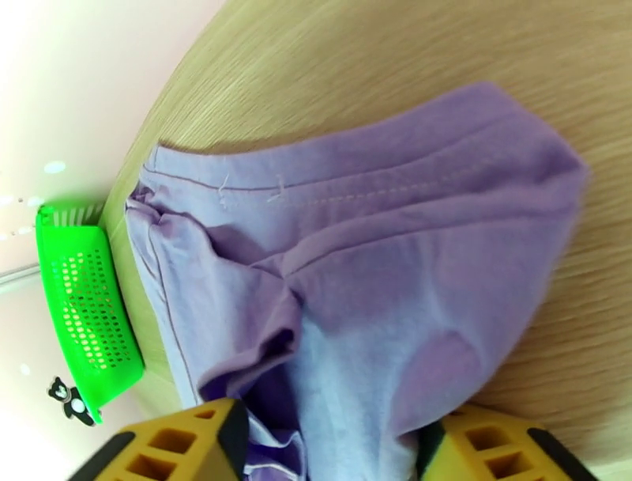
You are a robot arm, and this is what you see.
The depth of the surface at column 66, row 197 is 27.2 cm.
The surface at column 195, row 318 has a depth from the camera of 16.2 cm.
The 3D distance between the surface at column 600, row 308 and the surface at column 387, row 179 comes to 6.2 cm.
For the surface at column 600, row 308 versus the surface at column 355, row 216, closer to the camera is the surface at column 600, row 308.
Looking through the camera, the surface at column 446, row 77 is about 6.6 cm away.
